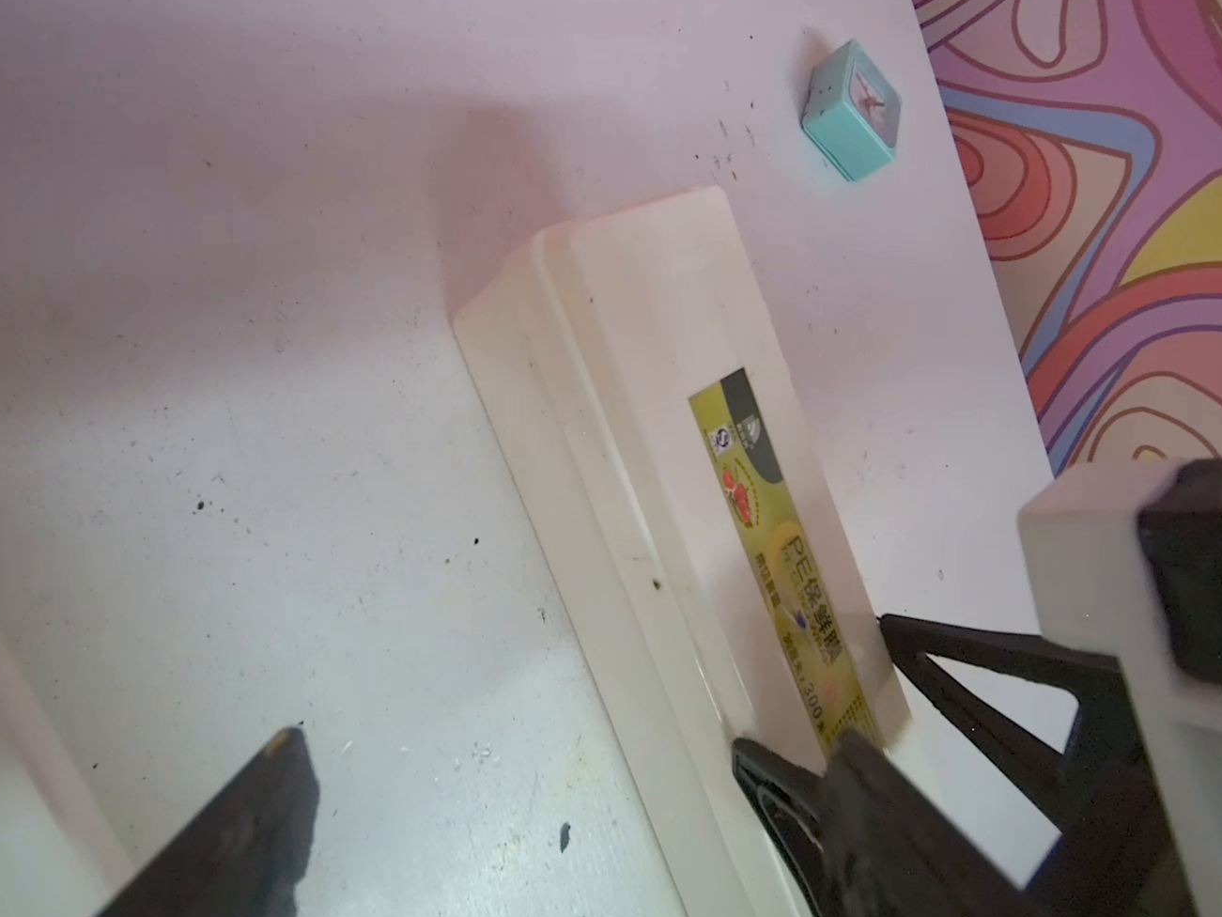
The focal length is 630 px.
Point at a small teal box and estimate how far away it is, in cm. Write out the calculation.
Location: (853, 101)
Edges: (816, 69), (890, 161)
Span in the image = √((890 - 816)² + (161 - 69)²) = 118 px
Physical span ≈ 7.5 cm
Depth = focal length × physical span / span in the image = 630 × 7.5 / 118 = 40.0 cm
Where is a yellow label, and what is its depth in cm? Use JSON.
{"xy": [728, 414], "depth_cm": 21.6}
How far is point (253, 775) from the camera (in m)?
0.082
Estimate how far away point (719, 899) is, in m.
0.251
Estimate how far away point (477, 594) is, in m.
0.241
